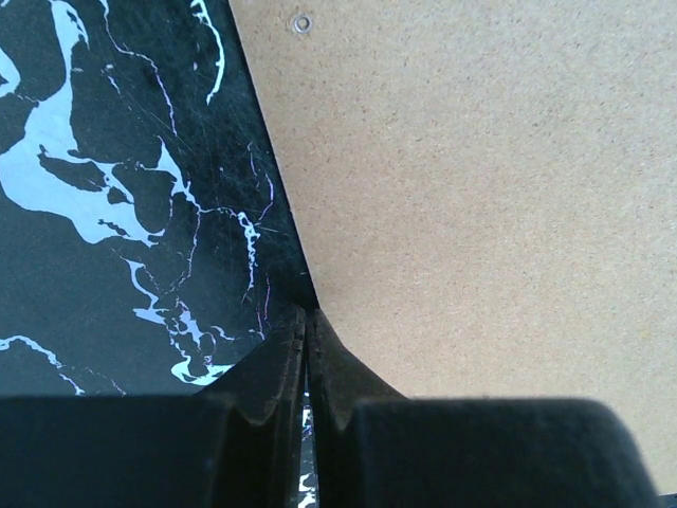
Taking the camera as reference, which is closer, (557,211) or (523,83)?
(523,83)

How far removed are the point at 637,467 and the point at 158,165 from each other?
0.11m

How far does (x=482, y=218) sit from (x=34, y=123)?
118 millimetres

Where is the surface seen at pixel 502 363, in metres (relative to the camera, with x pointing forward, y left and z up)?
(0.187, -0.066, -0.044)

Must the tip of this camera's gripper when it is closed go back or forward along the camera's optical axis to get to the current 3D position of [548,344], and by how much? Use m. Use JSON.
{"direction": "forward", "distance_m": 0.036}

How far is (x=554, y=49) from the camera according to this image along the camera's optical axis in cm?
11.0

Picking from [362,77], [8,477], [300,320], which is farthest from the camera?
[300,320]

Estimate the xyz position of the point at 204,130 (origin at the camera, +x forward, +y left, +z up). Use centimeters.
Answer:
(10.5, 3.1, 2.9)

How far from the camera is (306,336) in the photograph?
116 mm

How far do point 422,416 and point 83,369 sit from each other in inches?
5.68

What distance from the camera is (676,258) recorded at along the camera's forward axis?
0.17 meters

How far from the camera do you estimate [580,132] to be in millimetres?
126

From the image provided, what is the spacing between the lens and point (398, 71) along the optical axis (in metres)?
0.11

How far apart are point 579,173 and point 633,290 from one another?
0.215 ft

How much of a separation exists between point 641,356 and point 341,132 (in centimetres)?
17.3

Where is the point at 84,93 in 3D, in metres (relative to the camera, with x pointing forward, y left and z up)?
(0.094, 0.054, 0.034)

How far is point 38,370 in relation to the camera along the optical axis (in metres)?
0.14

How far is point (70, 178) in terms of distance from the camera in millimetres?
105

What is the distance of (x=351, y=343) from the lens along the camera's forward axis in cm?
16.2

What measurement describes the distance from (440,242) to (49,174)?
107 mm

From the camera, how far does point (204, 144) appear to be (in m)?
0.11

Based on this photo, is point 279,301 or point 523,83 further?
point 279,301

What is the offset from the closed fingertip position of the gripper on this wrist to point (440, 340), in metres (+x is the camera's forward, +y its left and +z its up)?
(0.021, -0.048, -0.012)

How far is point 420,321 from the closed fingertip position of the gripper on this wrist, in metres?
0.04

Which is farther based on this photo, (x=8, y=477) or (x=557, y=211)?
(x=557, y=211)

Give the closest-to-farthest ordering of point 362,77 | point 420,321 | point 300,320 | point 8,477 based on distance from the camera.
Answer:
point 8,477, point 362,77, point 300,320, point 420,321

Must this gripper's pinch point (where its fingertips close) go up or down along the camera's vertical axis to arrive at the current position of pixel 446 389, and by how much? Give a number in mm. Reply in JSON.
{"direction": "down", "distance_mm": 37}
